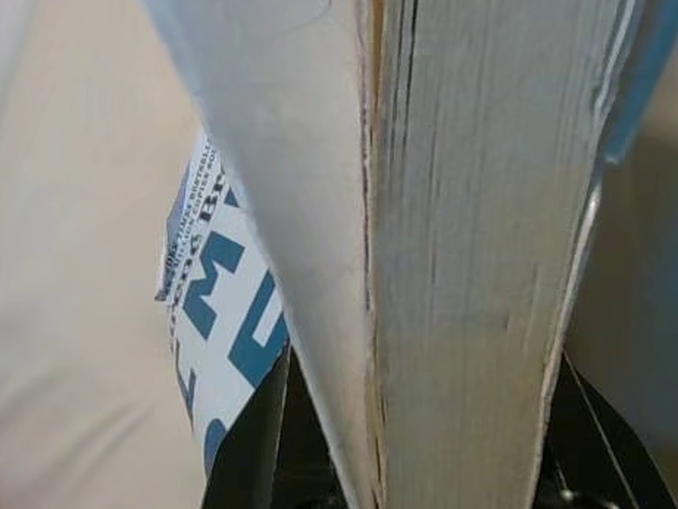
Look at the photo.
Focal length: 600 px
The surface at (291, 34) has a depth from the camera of 0.06 m.
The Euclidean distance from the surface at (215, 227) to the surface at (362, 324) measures 0.12 m.
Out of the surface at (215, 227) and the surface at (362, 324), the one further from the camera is the surface at (215, 227).
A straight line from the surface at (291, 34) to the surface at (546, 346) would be 0.04 m long.
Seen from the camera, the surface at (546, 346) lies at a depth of 0.06 m.
